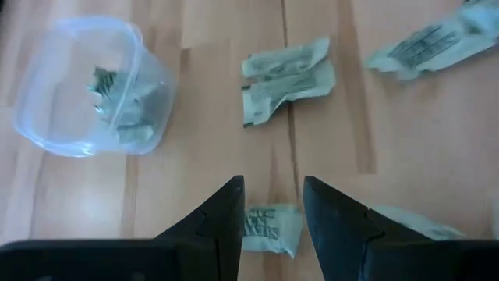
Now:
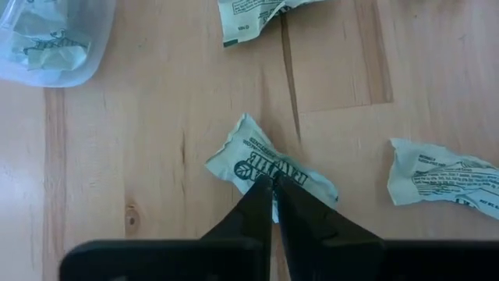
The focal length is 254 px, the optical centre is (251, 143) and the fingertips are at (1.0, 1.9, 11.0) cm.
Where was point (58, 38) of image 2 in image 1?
[137, 123]
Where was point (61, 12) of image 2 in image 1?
[140, 107]
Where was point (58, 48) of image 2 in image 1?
[136, 128]
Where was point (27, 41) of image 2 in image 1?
[120, 127]
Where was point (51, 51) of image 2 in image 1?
[131, 131]
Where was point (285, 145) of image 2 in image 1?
[288, 205]
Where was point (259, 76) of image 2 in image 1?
[270, 150]
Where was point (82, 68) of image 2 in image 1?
[150, 140]
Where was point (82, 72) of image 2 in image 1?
[150, 143]
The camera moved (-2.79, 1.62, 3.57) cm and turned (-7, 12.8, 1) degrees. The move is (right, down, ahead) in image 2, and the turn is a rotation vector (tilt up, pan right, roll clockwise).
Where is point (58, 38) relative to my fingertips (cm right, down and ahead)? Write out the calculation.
Same point in image 1: (137, 123)
Lens distortion: small
Corrected for the turn = (137, 123) rotated by (7, -12.8, -1) degrees = (56, 89)
Shift in y = 89 − 38 = 51 px
Pixels from centre = 89 − 143 = -54 px
Depth = (focal length × move down − pixels from centre × move ahead) / shift = (254 × 1.62 − (-54) × 3.57) / 51 = (411.48 − (-192.78)) / 51 = 604.26 / 51 = 11.8 cm
Right of the camera ≈ -9.2 cm
Down from the camera ≈ -5.0 cm
From the fingertips = (right, down, depth) − fingertips = (-9.2, -5.0, 11.8) − (1.0, 1.9, 11.0) = (-10.2, -6.9, 0.8) cm
Is that point where the fingertips would close? no
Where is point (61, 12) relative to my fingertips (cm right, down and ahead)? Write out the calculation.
Same point in image 1: (140, 107)
Lens distortion: small
Corrected for the turn = (140, 107) rotated by (7, -12.8, -1) degrees = (58, 70)
Shift in y = 70 − 12 = 58 px
Pixels from centre = 70 − 143 = -73 px
Depth = (focal length × move down − pixels from centre × move ahead) / shift = (254 × 1.62 − (-73) × 3.57) / 58 = (411.48 − (-260.61)) / 58 = 672.09 / 58 = 11.6 cm
Right of the camera ≈ -8.8 cm
Down from the camera ≈ -6.1 cm
From the fingertips = (right, down, depth) − fingertips = (-8.8, -6.1, 11.6) − (1.0, 1.9, 11.0) = (-9.8, -8.0, 0.6) cm
Is that point where the fingertips would close? no
